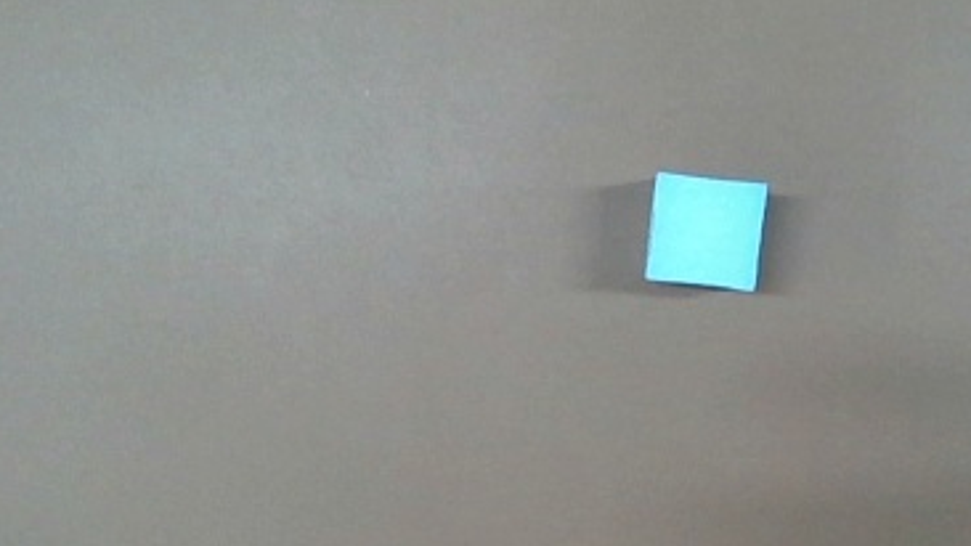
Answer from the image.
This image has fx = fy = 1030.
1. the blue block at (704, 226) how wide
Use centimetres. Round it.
Approx. 6 cm.
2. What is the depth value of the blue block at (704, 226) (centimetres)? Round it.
Approx. 57 cm.
